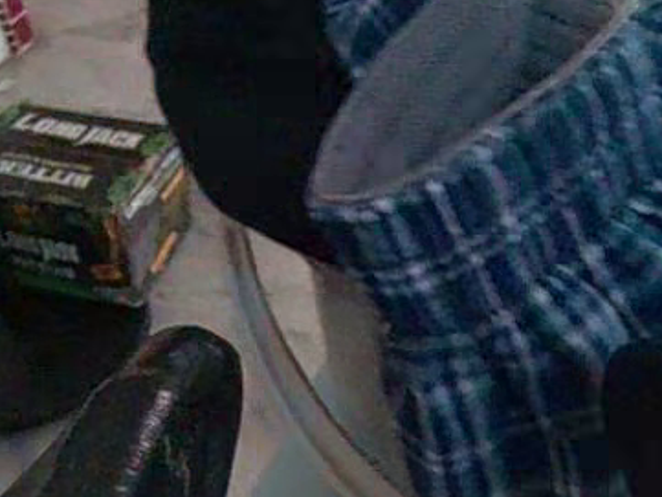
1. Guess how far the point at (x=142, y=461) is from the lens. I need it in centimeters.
Approx. 7 centimeters.
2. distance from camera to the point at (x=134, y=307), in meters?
Approx. 0.94 meters.
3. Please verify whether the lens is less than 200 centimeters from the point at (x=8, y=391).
Yes.
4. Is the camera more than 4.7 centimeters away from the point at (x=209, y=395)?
Yes.
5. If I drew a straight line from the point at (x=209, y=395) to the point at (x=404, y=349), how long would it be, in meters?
Approx. 0.05 meters.
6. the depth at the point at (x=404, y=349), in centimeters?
Approx. 12 centimeters.
